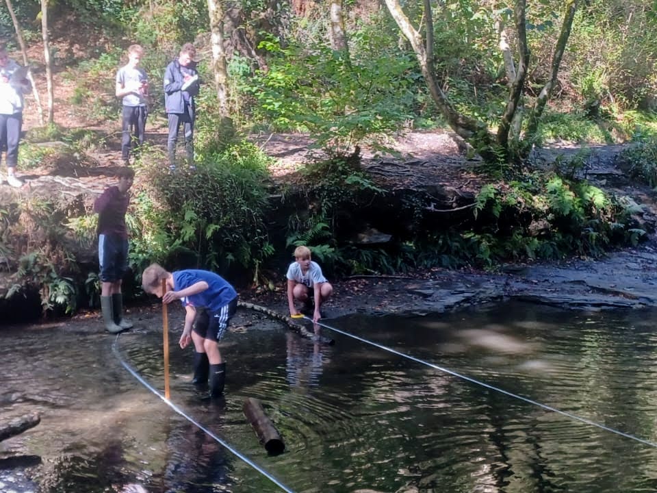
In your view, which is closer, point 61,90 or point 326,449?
point 326,449

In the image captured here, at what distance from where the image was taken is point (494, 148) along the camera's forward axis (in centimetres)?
1433

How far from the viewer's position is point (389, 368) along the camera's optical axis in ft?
26.6

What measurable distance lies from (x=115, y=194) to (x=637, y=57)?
17.1 m

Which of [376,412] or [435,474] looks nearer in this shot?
[435,474]

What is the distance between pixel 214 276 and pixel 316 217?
5.05m

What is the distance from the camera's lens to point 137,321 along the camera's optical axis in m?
10.2

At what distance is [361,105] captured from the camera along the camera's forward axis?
1283 centimetres

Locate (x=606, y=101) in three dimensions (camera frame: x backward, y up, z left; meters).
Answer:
(-21.23, 4.29, -8.22)

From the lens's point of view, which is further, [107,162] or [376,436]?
[107,162]

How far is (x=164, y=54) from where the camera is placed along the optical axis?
1853cm

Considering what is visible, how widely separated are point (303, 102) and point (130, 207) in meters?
3.68

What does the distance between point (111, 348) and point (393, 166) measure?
7195 millimetres

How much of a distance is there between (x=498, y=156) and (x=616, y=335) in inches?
222

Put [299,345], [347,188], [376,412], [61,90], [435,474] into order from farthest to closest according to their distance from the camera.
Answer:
[61,90]
[347,188]
[299,345]
[376,412]
[435,474]

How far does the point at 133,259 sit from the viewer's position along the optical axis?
10.4 m

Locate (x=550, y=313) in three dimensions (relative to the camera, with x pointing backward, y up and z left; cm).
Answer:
(-1085, -101, -335)

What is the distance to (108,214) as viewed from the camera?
898cm

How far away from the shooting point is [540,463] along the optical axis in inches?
224

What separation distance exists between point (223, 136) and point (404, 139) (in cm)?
492

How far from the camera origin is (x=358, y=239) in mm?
12607

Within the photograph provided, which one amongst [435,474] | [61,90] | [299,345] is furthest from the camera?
[61,90]

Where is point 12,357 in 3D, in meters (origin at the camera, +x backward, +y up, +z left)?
(-8.44, -1.26, 3.58)
